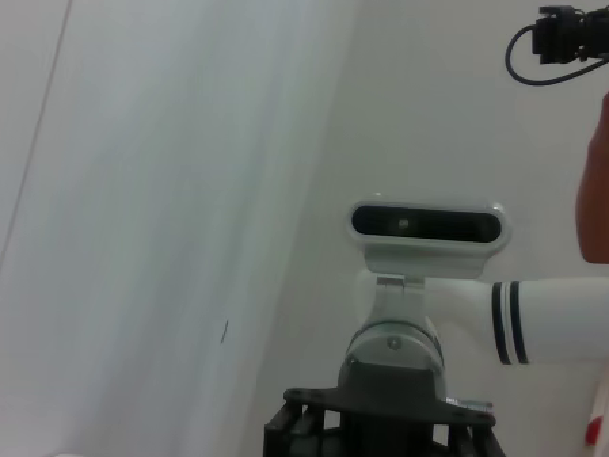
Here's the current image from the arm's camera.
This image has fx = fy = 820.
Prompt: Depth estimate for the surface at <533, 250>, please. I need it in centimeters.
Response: around 160.7 centimeters

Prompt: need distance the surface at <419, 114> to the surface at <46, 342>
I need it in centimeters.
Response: around 102.9 centimeters

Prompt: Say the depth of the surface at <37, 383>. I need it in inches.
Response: around 31.4 inches

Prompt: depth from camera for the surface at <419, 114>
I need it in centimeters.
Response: around 163.9 centimeters

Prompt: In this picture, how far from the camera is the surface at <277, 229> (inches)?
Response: around 58.7 inches

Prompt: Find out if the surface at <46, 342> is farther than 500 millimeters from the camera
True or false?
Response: true

